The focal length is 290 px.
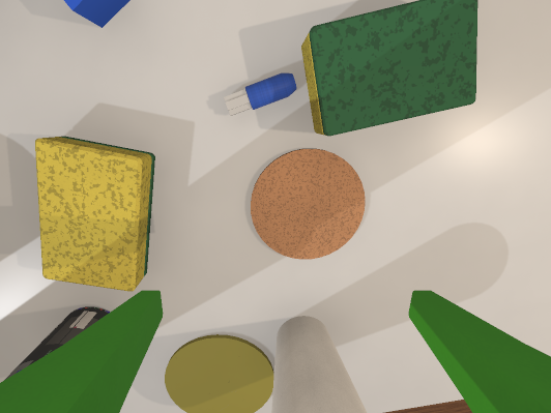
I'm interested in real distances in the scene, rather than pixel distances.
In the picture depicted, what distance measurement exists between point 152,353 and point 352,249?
0.198m

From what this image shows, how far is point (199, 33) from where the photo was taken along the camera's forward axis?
0.187 metres

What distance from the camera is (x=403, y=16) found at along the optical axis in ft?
0.514

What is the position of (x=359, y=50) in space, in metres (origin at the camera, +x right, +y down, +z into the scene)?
(0.044, -0.082, 0.160)

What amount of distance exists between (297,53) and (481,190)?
168 mm

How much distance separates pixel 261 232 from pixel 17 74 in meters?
0.189

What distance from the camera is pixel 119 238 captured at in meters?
0.193

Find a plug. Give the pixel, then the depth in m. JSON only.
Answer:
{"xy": [261, 93], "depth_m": 0.185}

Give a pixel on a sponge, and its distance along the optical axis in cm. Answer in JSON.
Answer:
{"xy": [94, 211], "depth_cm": 18.7}

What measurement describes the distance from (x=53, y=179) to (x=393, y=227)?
0.237 metres

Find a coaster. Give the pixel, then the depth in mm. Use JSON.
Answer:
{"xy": [308, 203], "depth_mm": 217}

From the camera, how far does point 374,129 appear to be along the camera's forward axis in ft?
0.685

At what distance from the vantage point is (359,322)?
25.4cm

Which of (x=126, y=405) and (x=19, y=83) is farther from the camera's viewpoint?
(x=126, y=405)

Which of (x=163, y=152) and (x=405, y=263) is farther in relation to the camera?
(x=405, y=263)

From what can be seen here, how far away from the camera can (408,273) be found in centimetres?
24.2

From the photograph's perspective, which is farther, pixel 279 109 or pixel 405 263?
pixel 405 263

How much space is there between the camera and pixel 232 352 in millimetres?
251

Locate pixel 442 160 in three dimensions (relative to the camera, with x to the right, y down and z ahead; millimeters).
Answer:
(121, -32, 217)

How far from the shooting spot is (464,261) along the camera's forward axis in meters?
0.242

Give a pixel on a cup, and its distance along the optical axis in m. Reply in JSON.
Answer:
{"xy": [315, 396], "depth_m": 0.165}
